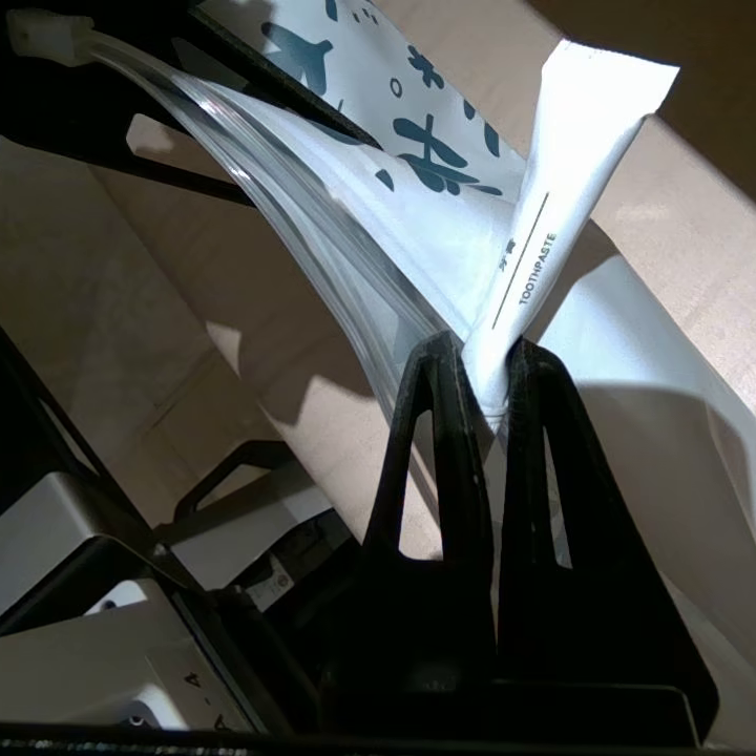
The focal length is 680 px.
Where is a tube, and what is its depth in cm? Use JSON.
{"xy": [602, 90], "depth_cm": 9.7}
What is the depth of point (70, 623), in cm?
33.4
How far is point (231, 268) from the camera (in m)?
0.314
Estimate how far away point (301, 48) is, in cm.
14.4
